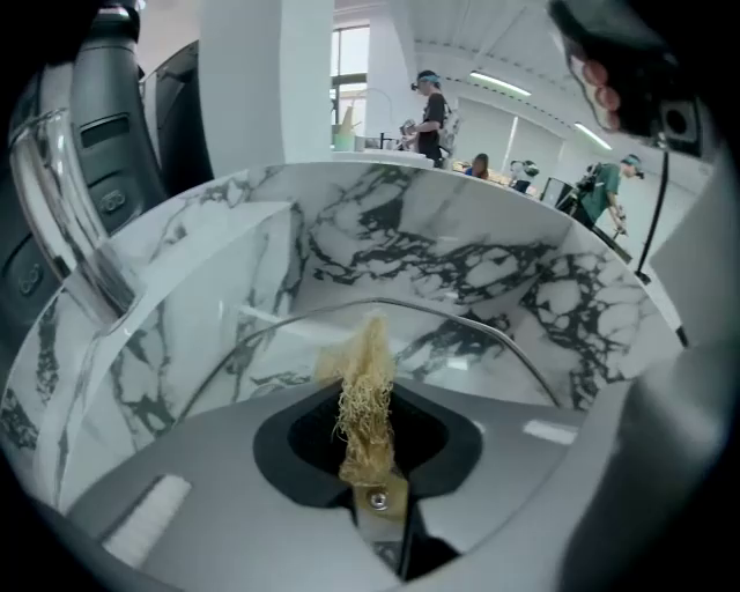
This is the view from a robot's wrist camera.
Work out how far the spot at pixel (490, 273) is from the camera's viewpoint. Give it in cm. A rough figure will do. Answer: 19 centimeters.
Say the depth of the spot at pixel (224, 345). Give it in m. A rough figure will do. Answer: 0.13 meters.
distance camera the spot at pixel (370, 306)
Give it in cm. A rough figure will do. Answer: 24 centimeters.
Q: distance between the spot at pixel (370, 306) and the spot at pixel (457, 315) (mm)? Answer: 125 millimeters.
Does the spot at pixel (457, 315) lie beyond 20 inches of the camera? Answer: No.
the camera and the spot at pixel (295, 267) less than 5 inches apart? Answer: No.
